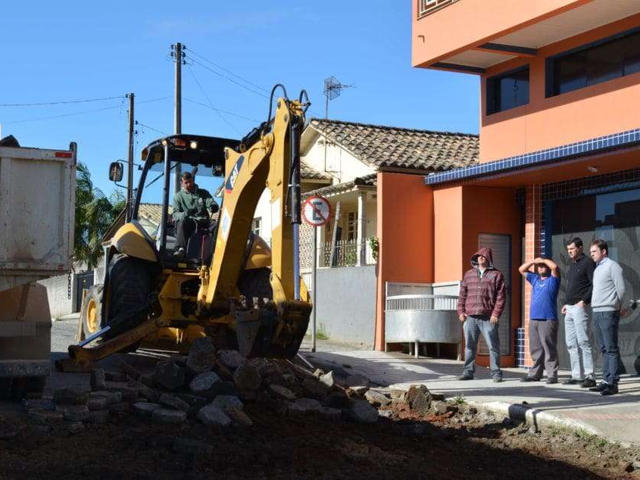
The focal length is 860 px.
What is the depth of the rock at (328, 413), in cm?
839.1
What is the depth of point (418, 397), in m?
9.266
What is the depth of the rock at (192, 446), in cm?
645.3
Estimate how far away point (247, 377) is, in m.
8.727
